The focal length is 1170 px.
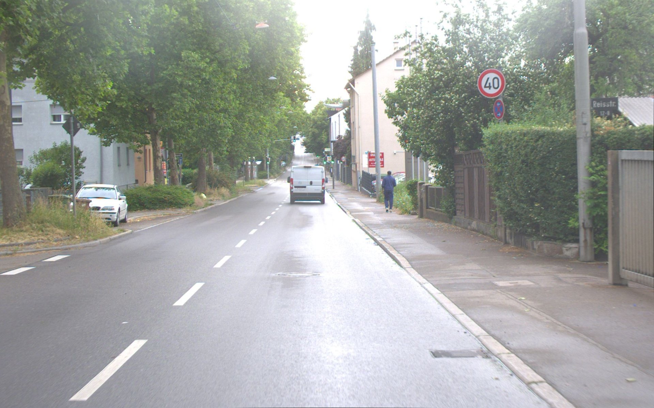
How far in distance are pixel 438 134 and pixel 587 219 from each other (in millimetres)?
14179

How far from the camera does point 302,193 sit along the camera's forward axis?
66713mm

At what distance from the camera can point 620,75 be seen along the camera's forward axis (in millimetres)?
24063

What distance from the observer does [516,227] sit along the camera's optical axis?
24.0m

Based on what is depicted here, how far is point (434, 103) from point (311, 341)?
71.5ft

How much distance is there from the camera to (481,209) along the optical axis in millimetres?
30236

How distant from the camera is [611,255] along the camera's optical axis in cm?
1919

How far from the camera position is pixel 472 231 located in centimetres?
2948

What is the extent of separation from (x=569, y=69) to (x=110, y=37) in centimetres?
1153

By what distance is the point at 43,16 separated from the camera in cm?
2434

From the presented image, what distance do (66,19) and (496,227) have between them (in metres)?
10.9

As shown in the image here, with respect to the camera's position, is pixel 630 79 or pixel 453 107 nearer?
pixel 630 79

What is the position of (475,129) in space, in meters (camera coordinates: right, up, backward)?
(4.12, 1.91, -31.93)

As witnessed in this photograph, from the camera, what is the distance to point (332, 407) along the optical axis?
26.3 ft

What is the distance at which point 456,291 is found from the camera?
52.2 feet

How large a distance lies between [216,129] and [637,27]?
156ft

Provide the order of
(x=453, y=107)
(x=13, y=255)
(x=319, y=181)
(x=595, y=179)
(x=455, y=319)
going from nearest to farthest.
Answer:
(x=455, y=319)
(x=595, y=179)
(x=13, y=255)
(x=453, y=107)
(x=319, y=181)

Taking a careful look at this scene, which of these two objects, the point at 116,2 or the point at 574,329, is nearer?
the point at 574,329

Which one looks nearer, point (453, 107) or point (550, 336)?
point (550, 336)

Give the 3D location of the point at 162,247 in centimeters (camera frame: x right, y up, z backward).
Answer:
(-360, -104, -2593)

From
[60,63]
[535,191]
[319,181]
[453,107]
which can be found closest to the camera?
[535,191]

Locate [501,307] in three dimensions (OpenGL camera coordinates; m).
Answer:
(2.08, -1.27, -13.75)

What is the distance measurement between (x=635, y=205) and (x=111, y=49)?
19.3m
